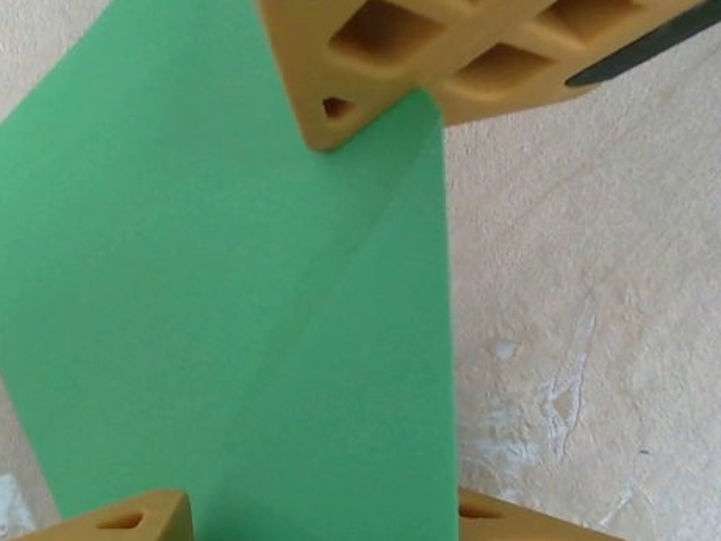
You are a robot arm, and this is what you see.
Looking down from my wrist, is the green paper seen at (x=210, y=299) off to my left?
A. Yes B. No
A
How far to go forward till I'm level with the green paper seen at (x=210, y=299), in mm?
21 mm
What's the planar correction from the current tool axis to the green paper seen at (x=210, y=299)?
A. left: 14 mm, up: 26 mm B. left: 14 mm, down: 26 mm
A
